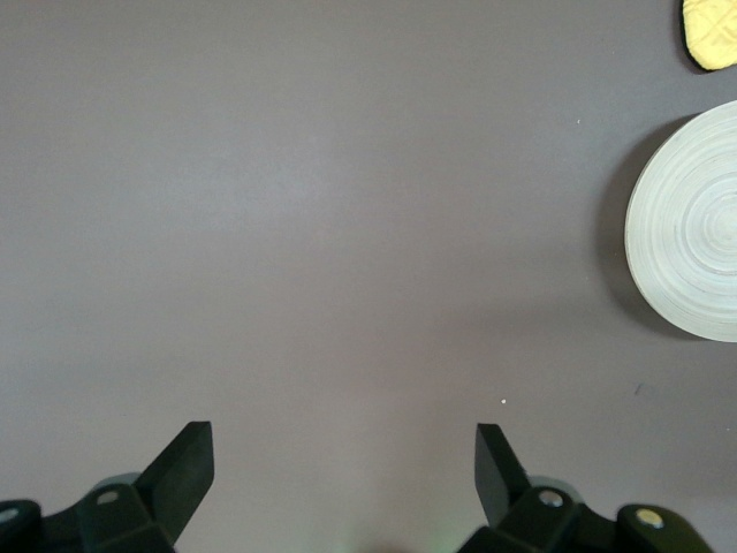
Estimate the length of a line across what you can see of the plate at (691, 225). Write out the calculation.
Physical size ≈ 24.8 cm
Edge pixels: (680, 128), (680, 327)
Size in pixels = 327 − 128 = 199 px
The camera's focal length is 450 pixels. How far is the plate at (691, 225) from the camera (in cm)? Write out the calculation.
Distance from the camera = focal length × physical size / size in pixels = 450 × 24.8 / 199 = 56.1 cm
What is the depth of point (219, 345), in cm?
65.4
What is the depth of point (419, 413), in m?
0.65
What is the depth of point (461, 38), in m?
0.57
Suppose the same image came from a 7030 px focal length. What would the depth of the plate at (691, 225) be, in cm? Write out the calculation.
Distance from the camera = focal length × physical size / size in pixels = 7030 × 24.8 / 199 = 876.1 cm
